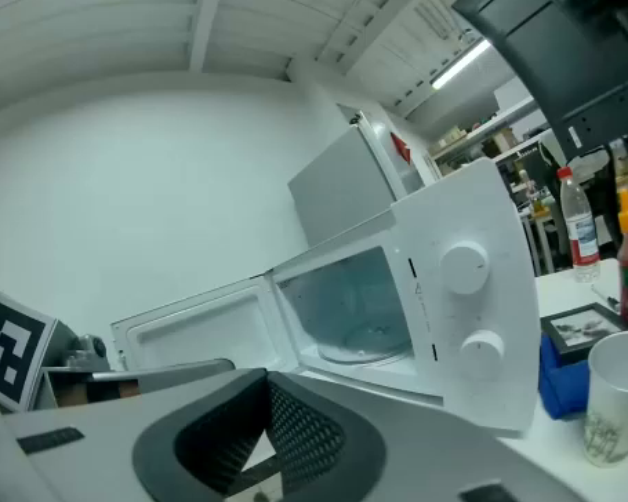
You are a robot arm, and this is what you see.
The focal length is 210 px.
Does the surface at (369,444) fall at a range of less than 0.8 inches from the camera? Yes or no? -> No.
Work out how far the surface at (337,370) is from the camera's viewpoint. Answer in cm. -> Roughly 37.2 centimeters from the viewpoint.
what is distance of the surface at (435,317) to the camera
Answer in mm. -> Depth: 231 millimeters.
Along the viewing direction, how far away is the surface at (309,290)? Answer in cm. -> Roughly 54.5 centimeters.
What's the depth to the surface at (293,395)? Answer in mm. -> About 73 millimeters from the camera.
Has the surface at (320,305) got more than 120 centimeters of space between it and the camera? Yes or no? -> No.
